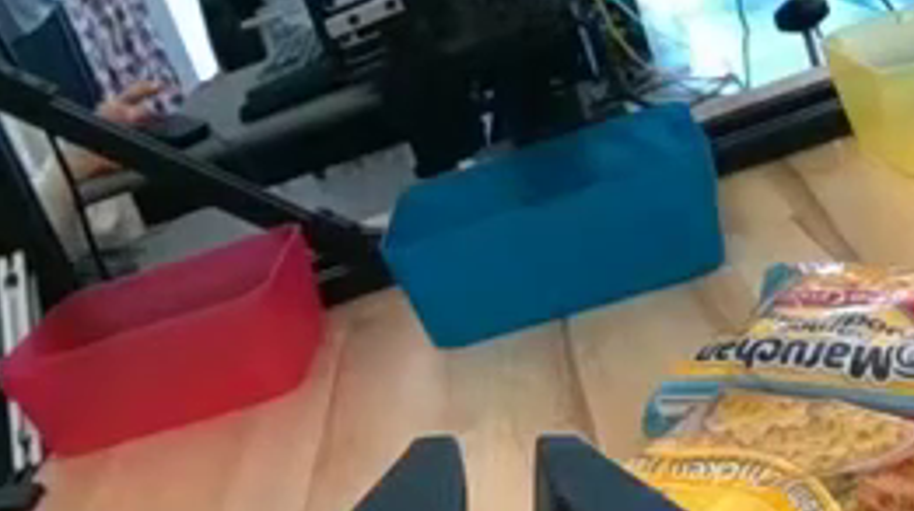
If you pull the red tray seen at 180,344 toward the centre of the photo, on which side of it are you, left or right?
right
Is the red tray seen at 180,344 more or less of a hazard to an arm working on the left side of the view than to one on the right?
more
